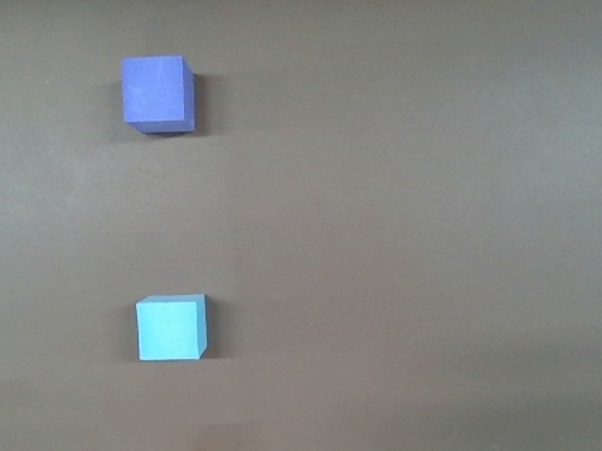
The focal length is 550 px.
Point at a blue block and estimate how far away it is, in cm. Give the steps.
Position in the image: (157, 82)
Opposite edges: (158, 57), (158, 132)
Size in the image = 132 − 57 = 75 px
Actual size ≈ 6.9 cm
Distance from the camera = focal length × actual size ÷ size in the image = 550 × 6.9 ÷ 75 = 50.6 cm
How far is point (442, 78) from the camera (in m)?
0.551
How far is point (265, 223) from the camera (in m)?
0.587
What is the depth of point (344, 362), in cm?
60.0
